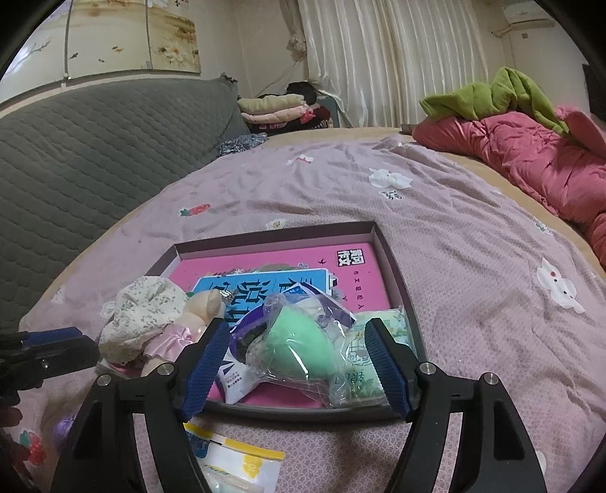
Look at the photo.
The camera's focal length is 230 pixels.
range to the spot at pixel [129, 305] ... 183 mm
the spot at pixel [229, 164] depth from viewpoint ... 757 mm
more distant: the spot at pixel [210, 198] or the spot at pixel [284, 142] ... the spot at pixel [284, 142]
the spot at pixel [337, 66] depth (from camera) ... 1857 mm
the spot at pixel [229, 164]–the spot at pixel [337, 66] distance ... 2163 mm
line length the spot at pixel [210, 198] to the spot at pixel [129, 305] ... 394 mm
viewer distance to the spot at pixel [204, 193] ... 558 mm
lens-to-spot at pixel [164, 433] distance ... 44 mm
